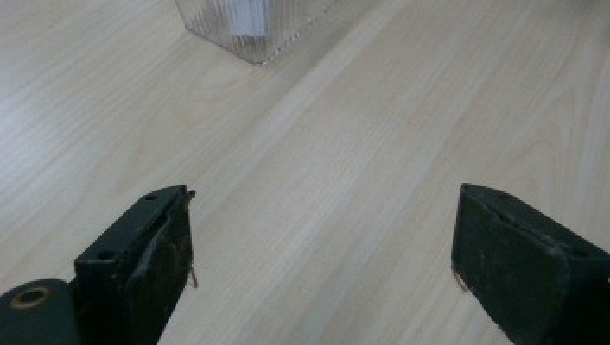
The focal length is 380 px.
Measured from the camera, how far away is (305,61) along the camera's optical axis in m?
0.26

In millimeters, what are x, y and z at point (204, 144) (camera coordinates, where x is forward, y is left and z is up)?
(223, 60, 17)

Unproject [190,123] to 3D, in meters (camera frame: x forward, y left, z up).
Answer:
(0.232, 0.071, 0.031)

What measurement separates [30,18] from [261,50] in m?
0.21

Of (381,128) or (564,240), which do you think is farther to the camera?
(381,128)

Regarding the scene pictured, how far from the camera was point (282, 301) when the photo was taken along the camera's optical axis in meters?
0.17

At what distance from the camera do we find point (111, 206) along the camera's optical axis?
0.20 meters

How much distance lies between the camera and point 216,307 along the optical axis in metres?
0.17

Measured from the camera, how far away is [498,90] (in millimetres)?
241

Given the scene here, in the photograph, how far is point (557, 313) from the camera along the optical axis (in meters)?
0.07

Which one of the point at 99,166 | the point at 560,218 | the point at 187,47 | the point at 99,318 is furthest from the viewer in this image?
the point at 187,47

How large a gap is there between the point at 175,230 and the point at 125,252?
19 millimetres

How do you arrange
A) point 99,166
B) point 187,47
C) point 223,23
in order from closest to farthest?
point 99,166, point 223,23, point 187,47

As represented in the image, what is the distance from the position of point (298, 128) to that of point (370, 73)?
0.221 ft

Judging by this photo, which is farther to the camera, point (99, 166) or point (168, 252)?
point (99, 166)

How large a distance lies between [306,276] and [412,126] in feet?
0.36

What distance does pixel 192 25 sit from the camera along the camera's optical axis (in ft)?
0.89

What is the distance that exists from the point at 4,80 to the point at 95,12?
0.09m

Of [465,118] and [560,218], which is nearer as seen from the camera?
[560,218]

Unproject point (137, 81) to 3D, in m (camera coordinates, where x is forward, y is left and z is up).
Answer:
(0.254, 0.115, 0.062)

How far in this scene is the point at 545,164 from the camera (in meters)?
0.21

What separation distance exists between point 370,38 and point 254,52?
0.280 feet

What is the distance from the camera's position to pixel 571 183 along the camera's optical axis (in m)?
0.20
